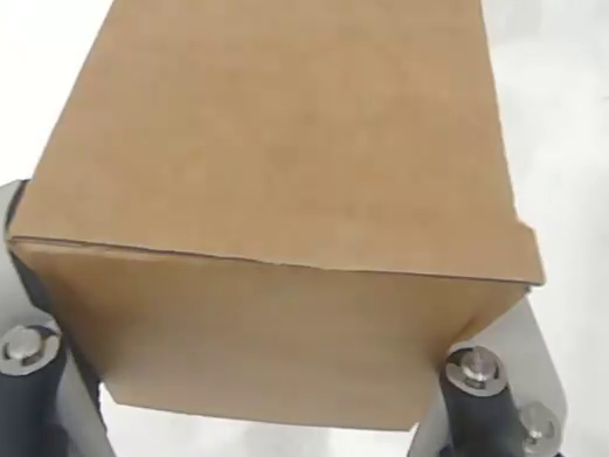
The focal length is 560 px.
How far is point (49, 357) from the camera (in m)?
0.079
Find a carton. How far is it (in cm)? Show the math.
Location: (277, 168)
Edge pixels: (27, 183), (513, 198)
Span in the image = √((513 − 27)² + (198 − 183)²) = 486 px
True span ≈ 7.5 cm
Depth = focal length × true span / span in the image = 560 × 7.5 / 486 = 8.6 cm
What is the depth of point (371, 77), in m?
0.101
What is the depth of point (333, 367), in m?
0.105
